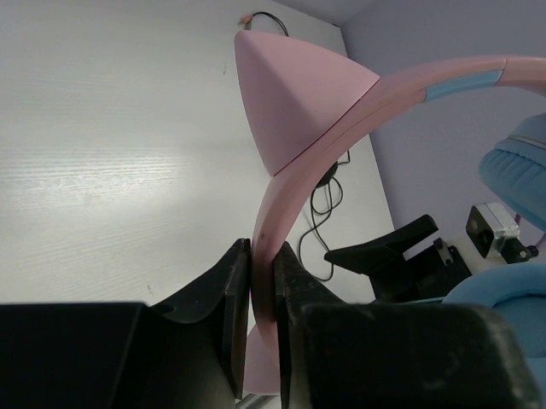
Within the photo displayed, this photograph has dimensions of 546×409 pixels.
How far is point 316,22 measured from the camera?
0.829 metres

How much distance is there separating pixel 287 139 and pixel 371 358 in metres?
0.089

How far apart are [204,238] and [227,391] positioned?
41.5cm

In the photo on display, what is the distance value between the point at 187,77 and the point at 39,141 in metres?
0.239

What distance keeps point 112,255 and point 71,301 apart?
64mm

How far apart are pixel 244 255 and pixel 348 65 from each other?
0.076 meters

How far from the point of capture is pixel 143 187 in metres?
0.438

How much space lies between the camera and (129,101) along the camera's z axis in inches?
17.63

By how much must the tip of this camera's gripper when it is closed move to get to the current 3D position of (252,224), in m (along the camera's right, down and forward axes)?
(-0.031, 0.009, 0.405)

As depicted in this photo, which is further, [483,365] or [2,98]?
[2,98]

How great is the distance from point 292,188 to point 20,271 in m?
0.351

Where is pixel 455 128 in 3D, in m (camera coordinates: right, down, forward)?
(0.417, -0.187, 0.764)

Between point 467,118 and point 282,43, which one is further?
point 467,118

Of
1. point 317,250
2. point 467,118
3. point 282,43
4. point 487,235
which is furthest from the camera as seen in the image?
point 467,118

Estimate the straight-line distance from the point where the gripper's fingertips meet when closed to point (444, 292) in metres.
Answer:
0.249

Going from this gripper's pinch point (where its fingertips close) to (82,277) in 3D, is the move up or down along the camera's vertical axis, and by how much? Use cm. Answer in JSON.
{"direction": "down", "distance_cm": 6.0}

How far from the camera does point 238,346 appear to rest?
0.326ft

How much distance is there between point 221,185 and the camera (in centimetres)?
52.6

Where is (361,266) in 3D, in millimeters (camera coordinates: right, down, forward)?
(97, 65, 378)

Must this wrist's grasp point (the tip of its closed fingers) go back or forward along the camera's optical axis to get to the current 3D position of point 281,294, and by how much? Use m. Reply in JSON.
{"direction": "back", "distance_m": 0.063}

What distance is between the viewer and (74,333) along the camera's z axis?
32mm

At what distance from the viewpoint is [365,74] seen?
0.366 ft

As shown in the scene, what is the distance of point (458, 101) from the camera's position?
0.751m

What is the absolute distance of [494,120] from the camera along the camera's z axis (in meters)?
0.712

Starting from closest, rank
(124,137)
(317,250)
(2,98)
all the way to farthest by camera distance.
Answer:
(2,98) < (124,137) < (317,250)

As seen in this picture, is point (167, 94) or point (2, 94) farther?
point (167, 94)

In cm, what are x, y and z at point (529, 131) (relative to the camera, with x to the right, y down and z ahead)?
(9.4, -2.9, 12.2)
